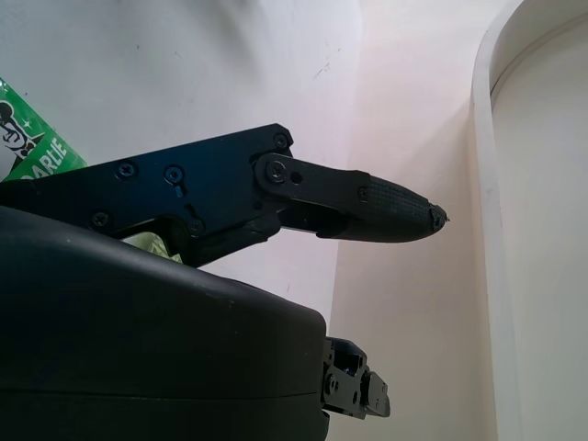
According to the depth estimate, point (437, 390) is 0.48 m from the camera.
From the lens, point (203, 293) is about 0.07 m away.
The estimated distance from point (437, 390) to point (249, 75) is 0.45 m.
